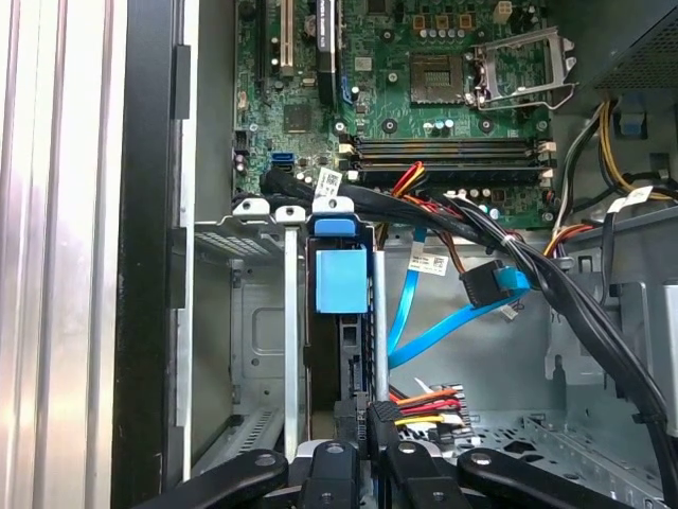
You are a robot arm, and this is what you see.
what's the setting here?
it's the inside of an opened desktop computer case, with its parts and wiring exposed.
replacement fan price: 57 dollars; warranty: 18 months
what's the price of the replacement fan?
the replacement fan costs 57 dollars.
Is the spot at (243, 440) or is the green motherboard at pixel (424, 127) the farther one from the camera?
the green motherboard at pixel (424, 127)
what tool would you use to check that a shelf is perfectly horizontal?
a spirit level
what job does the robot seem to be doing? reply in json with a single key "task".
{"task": "working on the parts inside an open computer"}
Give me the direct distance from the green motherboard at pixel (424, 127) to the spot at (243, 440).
about 25.5 cm
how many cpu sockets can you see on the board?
just one
